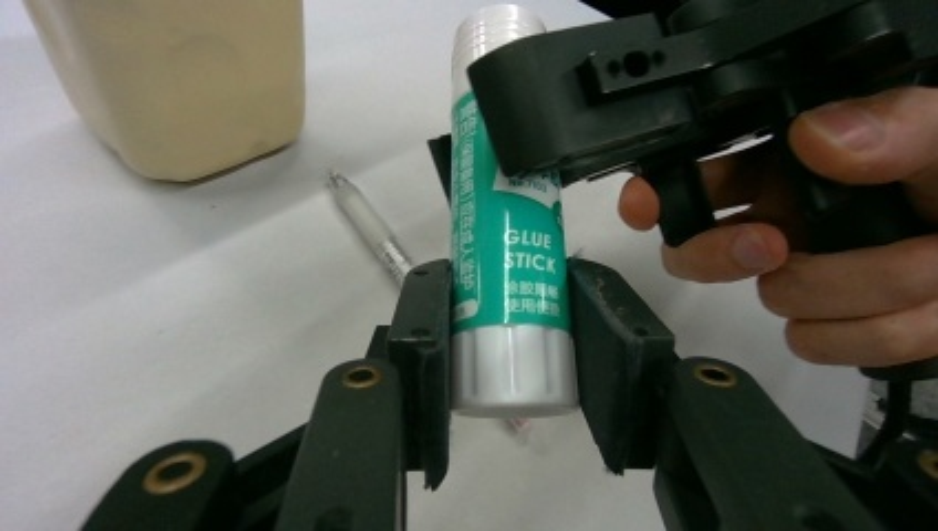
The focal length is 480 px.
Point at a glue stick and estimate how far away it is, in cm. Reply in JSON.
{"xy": [512, 346], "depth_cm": 7.7}
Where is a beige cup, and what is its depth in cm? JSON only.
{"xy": [180, 69], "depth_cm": 17.2}
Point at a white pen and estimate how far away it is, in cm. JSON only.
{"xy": [372, 228], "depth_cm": 21.5}
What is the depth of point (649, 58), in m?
0.089
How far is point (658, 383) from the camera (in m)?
0.070
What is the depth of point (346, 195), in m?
0.224
